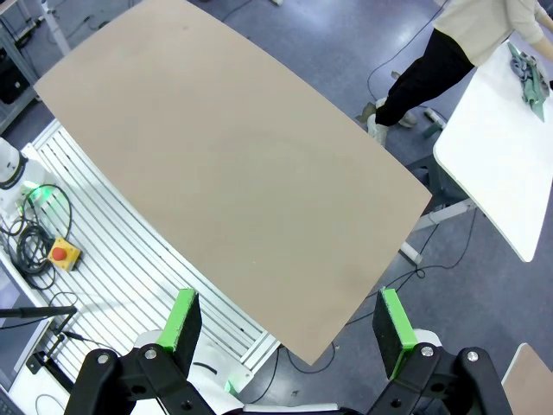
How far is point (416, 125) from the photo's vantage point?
6.672 ft

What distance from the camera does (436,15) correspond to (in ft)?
7.999

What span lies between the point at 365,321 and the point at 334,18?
7.313ft

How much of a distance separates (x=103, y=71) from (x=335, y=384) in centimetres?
180.2

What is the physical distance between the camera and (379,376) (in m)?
1.593

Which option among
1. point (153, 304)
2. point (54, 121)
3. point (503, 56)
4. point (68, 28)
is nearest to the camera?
point (153, 304)

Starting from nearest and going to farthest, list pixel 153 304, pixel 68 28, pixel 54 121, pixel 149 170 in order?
1. pixel 149 170
2. pixel 153 304
3. pixel 54 121
4. pixel 68 28

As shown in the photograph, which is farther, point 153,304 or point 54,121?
point 54,121

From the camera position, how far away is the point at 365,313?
5.496 ft

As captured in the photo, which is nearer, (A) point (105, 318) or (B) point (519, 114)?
(A) point (105, 318)

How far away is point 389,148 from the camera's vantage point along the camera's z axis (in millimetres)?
1950

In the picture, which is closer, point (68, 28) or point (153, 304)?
point (153, 304)

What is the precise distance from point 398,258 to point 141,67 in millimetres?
1656

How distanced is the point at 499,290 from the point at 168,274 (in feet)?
7.300

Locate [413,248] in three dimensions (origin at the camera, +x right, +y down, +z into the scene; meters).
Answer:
(0.838, 0.212, 1.811)

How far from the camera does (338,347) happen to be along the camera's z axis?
160.6 centimetres

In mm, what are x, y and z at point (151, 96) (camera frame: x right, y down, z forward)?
(-358, -334, 798)

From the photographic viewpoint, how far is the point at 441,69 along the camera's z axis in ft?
3.817

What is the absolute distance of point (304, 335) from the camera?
2.353 feet

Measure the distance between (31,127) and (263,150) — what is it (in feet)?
6.003

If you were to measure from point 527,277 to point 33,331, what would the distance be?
301.4cm

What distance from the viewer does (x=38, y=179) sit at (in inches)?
30.82

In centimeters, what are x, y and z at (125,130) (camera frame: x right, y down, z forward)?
(-41.2, -22.5, 76.3)
